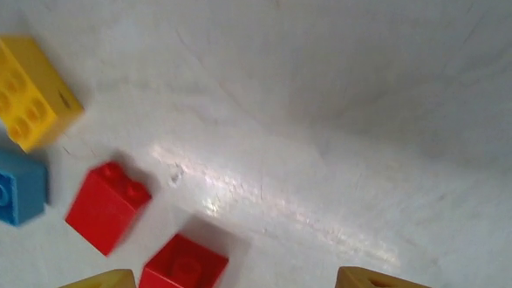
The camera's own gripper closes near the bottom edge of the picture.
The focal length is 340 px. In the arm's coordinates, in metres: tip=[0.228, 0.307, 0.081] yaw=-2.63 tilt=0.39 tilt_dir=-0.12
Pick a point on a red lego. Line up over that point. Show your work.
Red lego: pixel (179, 278)
Where the gripper would land: (280, 202)
Offset right in the picture ≈ -0.039 m
Offset up in the picture ≈ -0.031 m
Picture right, in the arm's axes = (cos(yaw), sin(yaw)) = (cos(-2.63), sin(-2.63)) = (-0.872, -0.490)
Picture up, in the arm's axes = (-sin(yaw), cos(yaw)) = (0.490, -0.872)
Move = offset right × picture right + offset up × picture up = -0.039 × (-0.872, -0.490) + (-0.031) × (0.490, -0.872) = (0.019, 0.046) m
Goal = tip + move = (0.228, 0.307) + (0.019, 0.046) = (0.247, 0.353) m
Length of the move = √(0.019² + 0.046²) = 0.050 m
Lined up before moving (within 0.02 m)? 0.050 ≥ 0.02, so no
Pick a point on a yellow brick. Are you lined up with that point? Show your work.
Yellow brick: pixel (26, 93)
Where the gripper would land: (280, 202)
Offset right in the picture ≈ -0.118 m
Offset up in the picture ≈ 0.049 m
Picture right, in the arm's axes = (cos(yaw), sin(yaw)) = (cos(-2.63), sin(-2.63)) = (-0.872, -0.490)
Picture up, in the arm's axes = (-sin(yaw), cos(yaw)) = (0.490, -0.872)
Move = offset right × picture right + offset up × picture up = -0.118 × (-0.872, -0.490) + 0.049 × (0.490, -0.872) = (0.127, 0.015) m
Goal = tip + move = (0.228, 0.307) + (0.127, 0.015) = (0.355, 0.322) m
Length of the move = √(0.127² + 0.015²) = 0.128 m
Lined up (within 0.02 m)? 0.128 ≥ 0.02, so no
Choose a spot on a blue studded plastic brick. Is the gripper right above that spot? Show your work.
Blue studded plastic brick: pixel (1, 183)
Where the gripper would land: (280, 202)
Offset right in the picture ≈ -0.145 m
Offset up in the picture ≈ 0.002 m
Picture right, in the arm's axes = (cos(yaw), sin(yaw)) = (cos(-2.63), sin(-2.63)) = (-0.872, -0.490)
Picture up, in the arm's axes = (-sin(yaw), cos(yaw)) = (0.490, -0.872)
Move = offset right × picture right + offset up × picture up = -0.145 × (-0.872, -0.490) + 0.002 × (0.490, -0.872) = (0.127, 0.069) m
Goal = tip + move = (0.228, 0.307) + (0.127, 0.069) = (0.355, 0.376) m
Length of the move = √(0.127² + 0.069²) = 0.145 m
Lined up (within 0.02 m)? 0.145 ≥ 0.02, so no
